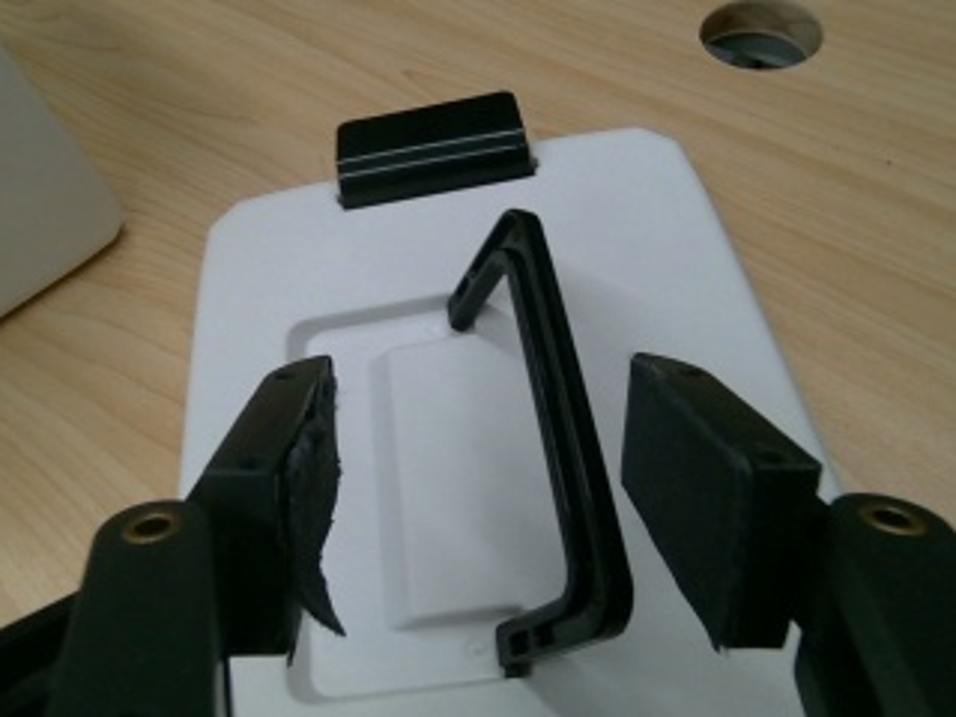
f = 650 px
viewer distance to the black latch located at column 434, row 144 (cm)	22
